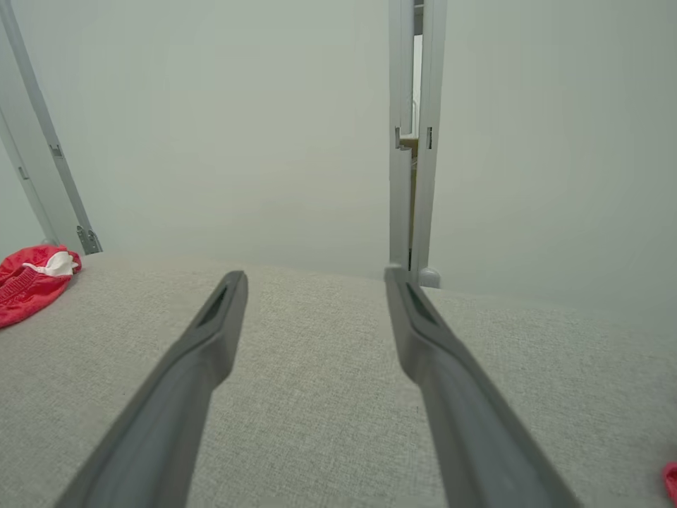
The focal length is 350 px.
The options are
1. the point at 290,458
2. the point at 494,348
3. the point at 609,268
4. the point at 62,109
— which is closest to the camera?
the point at 290,458

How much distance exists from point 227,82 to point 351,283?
1.705 ft

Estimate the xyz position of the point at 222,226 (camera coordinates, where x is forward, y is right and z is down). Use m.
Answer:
(0.850, -0.291, -0.068)

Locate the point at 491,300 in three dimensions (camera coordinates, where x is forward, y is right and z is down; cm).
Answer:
(38.7, 16.2, 4.9)

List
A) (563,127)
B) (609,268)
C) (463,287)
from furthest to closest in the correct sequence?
(463,287), (609,268), (563,127)

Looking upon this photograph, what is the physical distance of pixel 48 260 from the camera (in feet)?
1.416

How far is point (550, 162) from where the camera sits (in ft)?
1.823

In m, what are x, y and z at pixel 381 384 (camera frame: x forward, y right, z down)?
(0.267, 0.032, 0.099)

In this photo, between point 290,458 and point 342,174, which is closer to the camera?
point 290,458

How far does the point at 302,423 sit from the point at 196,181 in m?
0.729

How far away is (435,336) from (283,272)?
0.389 m

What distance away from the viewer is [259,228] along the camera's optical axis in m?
0.812

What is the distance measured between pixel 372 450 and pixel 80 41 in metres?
1.062

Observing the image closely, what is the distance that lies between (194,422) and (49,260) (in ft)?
1.693

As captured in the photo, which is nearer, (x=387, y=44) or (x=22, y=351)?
(x=22, y=351)

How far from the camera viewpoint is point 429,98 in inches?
22.72

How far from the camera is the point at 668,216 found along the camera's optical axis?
1.745ft

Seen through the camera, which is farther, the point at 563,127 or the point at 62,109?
the point at 62,109

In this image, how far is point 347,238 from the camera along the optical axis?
73.8cm

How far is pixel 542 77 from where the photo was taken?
0.514 m

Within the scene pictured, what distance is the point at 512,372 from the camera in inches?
10.86

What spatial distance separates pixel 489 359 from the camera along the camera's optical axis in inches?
11.45

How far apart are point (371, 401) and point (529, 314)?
200 millimetres
